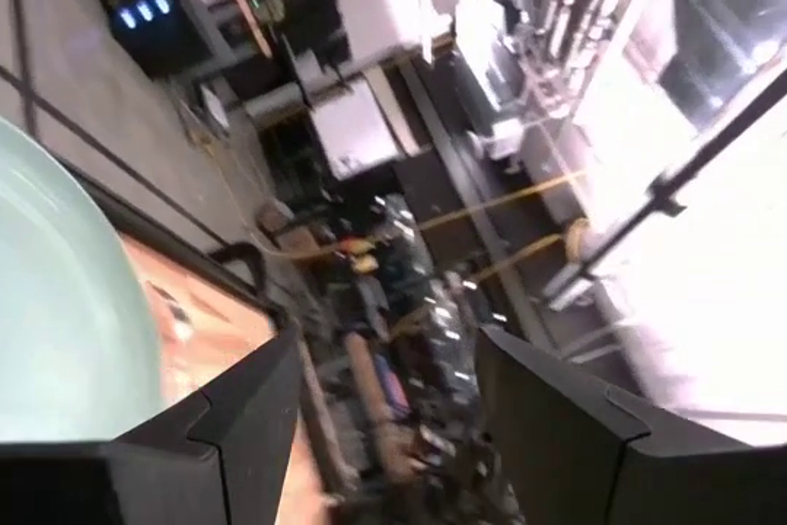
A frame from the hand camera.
What's the remaining forward stroke to the plate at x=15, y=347?
a) 12.0 inches
b) 5.6 inches
c) 2.6 inches
d) 1.2 inches
b
Lateral offset direction of the plate relative to the TCP: left or right?
a) left
b) right
a
